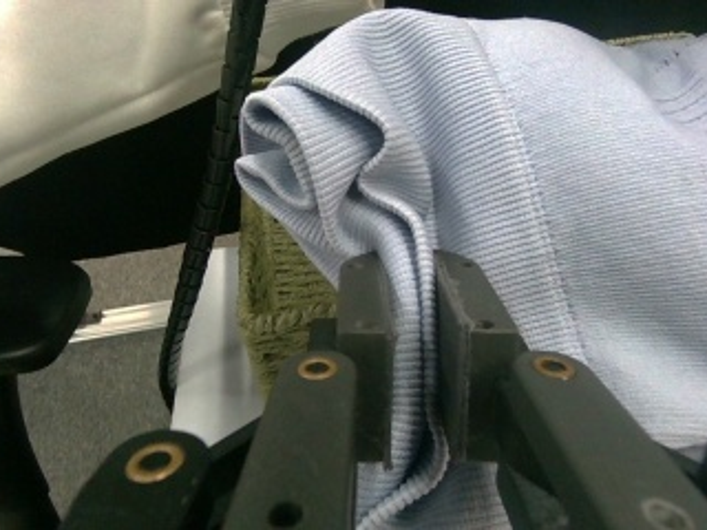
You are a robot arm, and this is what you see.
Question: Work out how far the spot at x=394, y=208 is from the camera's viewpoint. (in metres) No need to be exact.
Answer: 0.12 metres or so.

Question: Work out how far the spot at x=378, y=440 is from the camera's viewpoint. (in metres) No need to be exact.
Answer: 0.08 metres or so.

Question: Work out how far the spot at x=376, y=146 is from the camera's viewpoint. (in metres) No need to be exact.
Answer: 0.13 metres or so.

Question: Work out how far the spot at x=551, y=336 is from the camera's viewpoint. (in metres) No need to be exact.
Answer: 0.13 metres or so.

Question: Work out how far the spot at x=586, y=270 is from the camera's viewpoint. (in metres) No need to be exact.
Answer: 0.13 metres or so.

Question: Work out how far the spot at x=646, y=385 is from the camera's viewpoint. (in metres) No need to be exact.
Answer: 0.13 metres or so.

